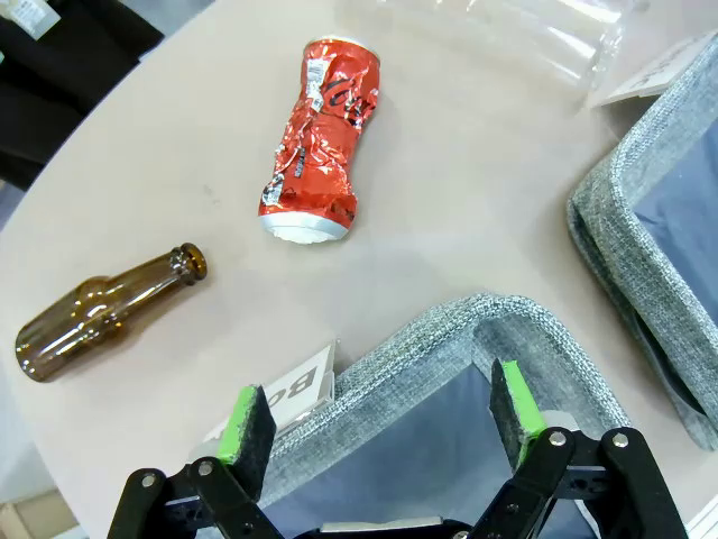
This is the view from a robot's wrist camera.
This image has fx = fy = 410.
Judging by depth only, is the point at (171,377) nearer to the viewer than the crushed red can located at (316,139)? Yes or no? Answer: No
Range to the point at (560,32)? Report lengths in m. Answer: 0.251
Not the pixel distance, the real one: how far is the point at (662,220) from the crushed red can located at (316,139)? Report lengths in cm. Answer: 23.6
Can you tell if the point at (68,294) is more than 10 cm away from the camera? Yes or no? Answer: Yes
